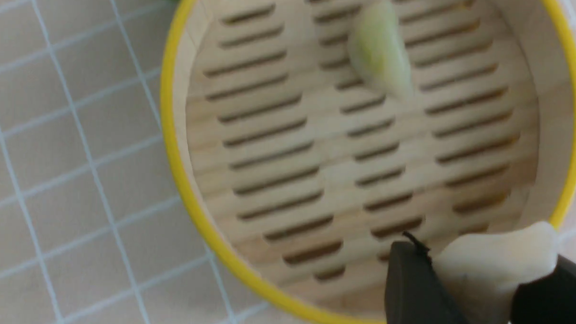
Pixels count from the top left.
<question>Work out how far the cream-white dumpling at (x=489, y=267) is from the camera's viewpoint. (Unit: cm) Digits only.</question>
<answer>11.1</answer>
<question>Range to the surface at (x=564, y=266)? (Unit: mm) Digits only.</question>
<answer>102</answer>
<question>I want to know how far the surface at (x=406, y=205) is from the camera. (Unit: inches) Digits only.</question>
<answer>9.3</answer>
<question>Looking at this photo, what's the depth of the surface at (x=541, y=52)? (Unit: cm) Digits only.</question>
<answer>23.7</answer>
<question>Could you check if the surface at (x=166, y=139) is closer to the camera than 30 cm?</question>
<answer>yes</answer>
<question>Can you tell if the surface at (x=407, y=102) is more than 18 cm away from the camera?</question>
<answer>yes</answer>
